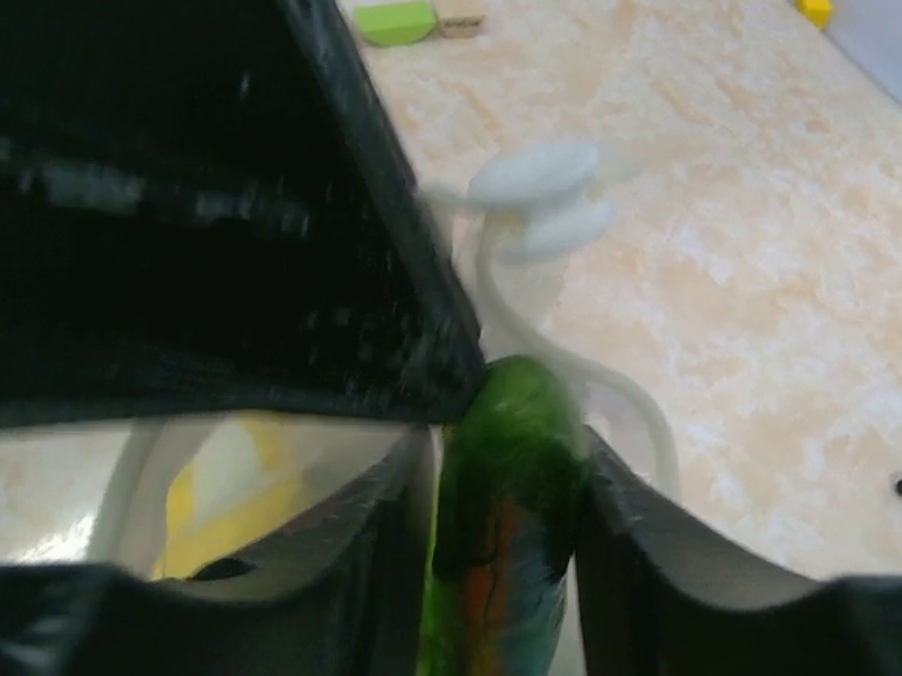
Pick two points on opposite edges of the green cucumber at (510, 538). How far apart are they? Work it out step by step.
Physical size ≈ 2.3 cm
Edge pixels: (433, 530), (573, 545)
Apparent size = √((573 - 433)² + (545 - 530)²) = 141 px
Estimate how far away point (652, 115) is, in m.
0.49
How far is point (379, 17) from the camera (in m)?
0.47
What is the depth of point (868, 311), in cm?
43.2
